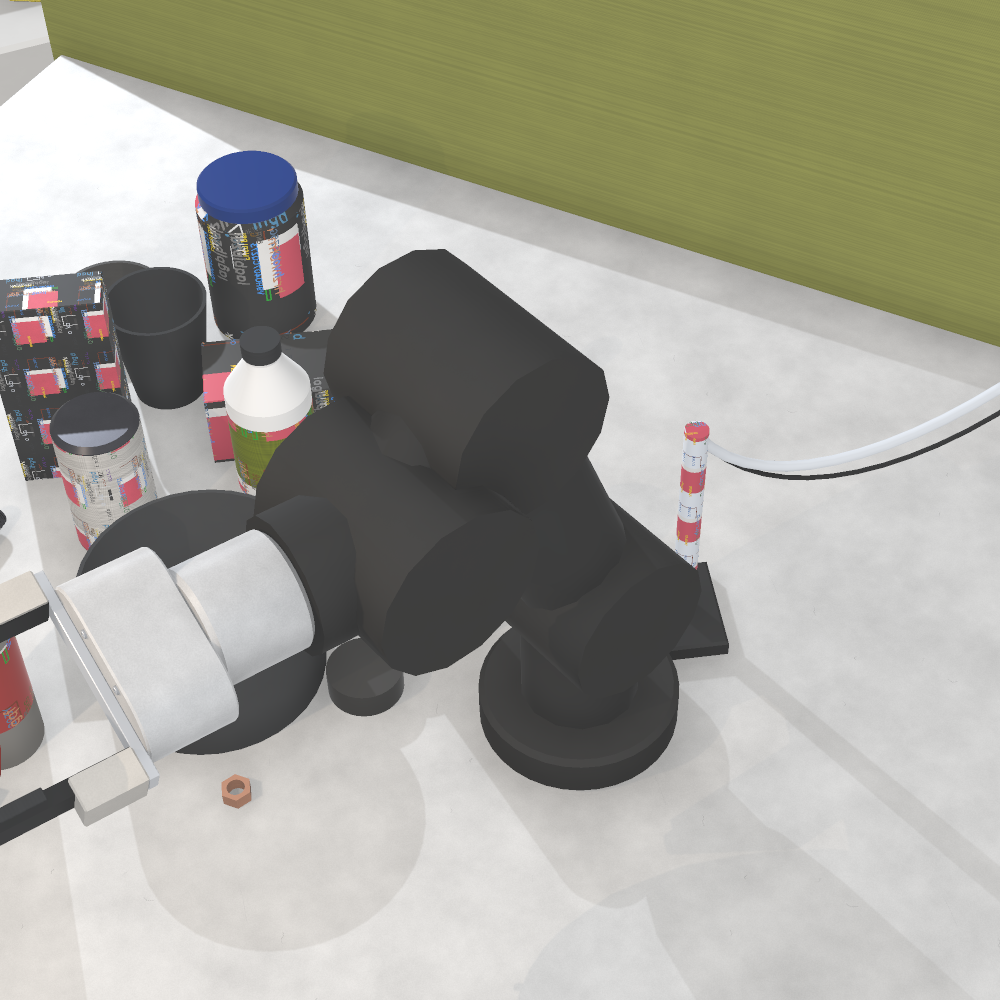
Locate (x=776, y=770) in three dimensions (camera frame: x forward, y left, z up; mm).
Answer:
(1306, -192, -188)

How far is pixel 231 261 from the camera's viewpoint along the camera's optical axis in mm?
1541

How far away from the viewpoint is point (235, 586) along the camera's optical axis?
954 millimetres

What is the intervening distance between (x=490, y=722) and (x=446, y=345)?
0.40m

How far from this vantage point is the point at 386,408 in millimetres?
1002

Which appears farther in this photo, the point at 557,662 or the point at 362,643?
the point at 362,643

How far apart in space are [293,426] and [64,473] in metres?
0.17

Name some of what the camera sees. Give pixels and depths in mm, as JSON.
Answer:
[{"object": "box", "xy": [54, 357], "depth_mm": 1418}, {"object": "cup", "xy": [165, 354], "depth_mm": 1507}]

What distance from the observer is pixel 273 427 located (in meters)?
1.41

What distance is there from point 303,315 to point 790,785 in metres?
0.60

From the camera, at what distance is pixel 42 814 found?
0.91m

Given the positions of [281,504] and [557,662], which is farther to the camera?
[557,662]

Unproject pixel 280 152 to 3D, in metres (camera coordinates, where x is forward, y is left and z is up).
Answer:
(1.802, 0.210, 0.333)

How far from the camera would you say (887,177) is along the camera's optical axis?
1.53m

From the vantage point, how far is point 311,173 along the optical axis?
1.78m

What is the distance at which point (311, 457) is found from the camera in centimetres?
100.1

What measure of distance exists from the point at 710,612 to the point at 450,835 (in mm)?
262

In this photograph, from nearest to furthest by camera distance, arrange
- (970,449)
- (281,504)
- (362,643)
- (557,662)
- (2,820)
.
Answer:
1. (2,820)
2. (281,504)
3. (557,662)
4. (362,643)
5. (970,449)
